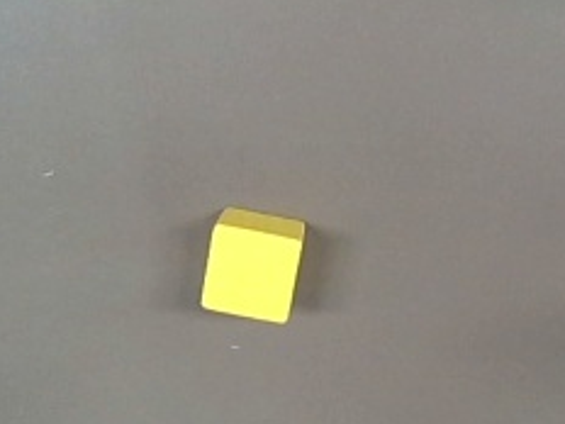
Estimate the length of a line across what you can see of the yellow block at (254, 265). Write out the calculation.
Real span ≈ 4.8 cm
Edges: (210, 257), (296, 273)
Span in pixels = √((296 - 210)² + (273 - 257)²) = 87 px
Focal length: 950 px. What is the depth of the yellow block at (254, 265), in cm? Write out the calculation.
Distance from the camera = focal length × real span / span in pixels = 950 × 4.8 / 87 = 52.4 cm
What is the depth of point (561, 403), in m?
0.59
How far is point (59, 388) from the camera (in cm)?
59.0
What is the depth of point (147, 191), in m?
0.57
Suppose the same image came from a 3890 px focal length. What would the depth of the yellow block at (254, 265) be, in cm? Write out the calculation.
Distance from the camera = focal length × real span / span in pixels = 3890 × 4.8 / 87 = 214.6 cm
